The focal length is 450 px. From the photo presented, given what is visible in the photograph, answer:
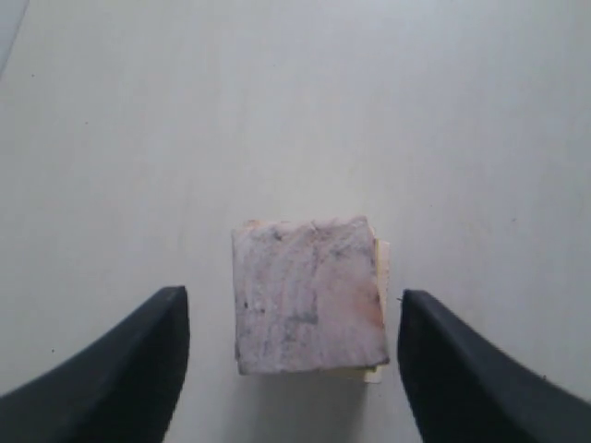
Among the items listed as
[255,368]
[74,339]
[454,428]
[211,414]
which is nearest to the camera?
[454,428]

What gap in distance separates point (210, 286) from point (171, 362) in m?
0.255

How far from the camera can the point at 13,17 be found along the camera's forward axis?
1.418 feet

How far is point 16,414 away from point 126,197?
1.104 feet

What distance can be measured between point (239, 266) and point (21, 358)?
0.317 metres

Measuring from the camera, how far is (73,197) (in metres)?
0.386

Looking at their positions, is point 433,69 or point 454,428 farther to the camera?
point 433,69

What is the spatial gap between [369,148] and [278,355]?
27.5cm

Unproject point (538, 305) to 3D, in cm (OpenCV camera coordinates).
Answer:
(17.6, 7.5, 33.0)

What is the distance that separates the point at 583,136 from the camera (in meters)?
0.360

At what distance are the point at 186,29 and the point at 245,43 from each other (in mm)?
58

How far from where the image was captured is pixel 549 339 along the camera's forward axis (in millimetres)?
324

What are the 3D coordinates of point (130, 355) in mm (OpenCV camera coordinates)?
(-29, 28, 82)

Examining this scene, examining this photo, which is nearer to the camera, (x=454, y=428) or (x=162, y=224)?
(x=454, y=428)

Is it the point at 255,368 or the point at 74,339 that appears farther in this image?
the point at 74,339

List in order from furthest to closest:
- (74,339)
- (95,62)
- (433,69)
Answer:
(95,62)
(433,69)
(74,339)

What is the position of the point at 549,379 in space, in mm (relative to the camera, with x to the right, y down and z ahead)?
(177, 124, 317)

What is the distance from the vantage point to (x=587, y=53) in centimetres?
37.7

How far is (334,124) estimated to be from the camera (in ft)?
1.252

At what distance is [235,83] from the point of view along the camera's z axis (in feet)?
1.311

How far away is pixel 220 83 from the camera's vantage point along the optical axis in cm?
40.1

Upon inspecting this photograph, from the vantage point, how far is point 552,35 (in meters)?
0.384

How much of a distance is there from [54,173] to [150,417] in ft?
1.162
